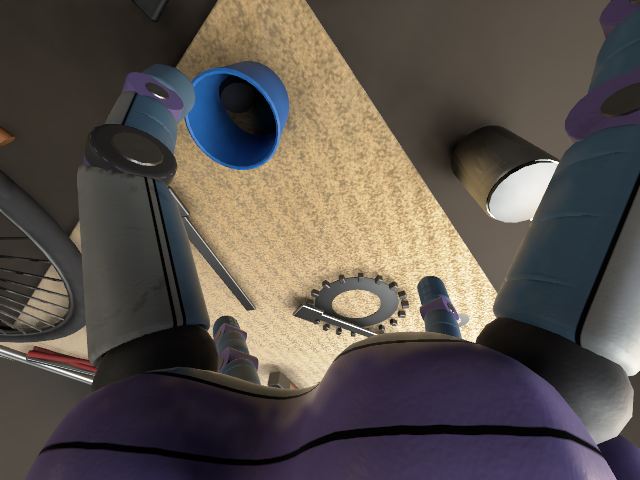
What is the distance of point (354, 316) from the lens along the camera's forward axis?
0.541m

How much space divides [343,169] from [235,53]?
166 millimetres

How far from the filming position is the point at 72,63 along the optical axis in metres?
0.266

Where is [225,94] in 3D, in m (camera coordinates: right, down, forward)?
(-0.095, -0.146, 0.250)

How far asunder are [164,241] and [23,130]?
0.440 metres

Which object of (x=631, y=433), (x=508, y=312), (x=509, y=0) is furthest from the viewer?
(x=631, y=433)

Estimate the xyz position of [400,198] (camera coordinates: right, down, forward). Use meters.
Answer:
(0.112, -0.058, 0.349)

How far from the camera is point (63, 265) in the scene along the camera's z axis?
42.5 cm

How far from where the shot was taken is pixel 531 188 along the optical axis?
0.233 m

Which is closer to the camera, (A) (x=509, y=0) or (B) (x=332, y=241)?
(A) (x=509, y=0)

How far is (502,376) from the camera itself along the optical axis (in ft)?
0.090

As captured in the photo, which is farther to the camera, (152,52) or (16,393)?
(16,393)

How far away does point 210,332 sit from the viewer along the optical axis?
1.994ft

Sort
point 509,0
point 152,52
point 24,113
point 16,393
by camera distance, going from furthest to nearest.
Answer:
1. point 16,393
2. point 24,113
3. point 152,52
4. point 509,0

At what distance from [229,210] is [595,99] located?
0.371 m

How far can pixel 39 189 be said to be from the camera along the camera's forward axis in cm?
37.0

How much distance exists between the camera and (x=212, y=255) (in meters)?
0.421

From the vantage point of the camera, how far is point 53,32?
0.819ft

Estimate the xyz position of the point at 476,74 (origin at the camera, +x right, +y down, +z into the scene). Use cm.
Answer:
(16.3, -17.2, 26.0)

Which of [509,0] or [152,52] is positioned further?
[152,52]

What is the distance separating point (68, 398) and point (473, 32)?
1.820 meters

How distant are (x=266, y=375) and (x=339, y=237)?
0.588 meters

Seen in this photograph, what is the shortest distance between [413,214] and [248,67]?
0.893ft
